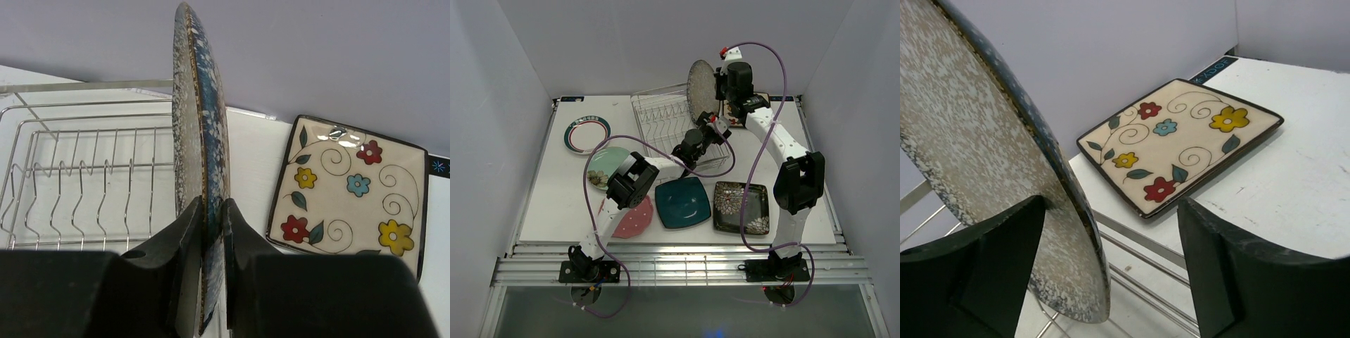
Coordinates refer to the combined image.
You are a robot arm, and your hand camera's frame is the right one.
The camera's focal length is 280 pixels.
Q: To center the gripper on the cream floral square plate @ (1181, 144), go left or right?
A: right
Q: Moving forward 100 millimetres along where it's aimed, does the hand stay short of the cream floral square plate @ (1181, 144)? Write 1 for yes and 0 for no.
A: 1
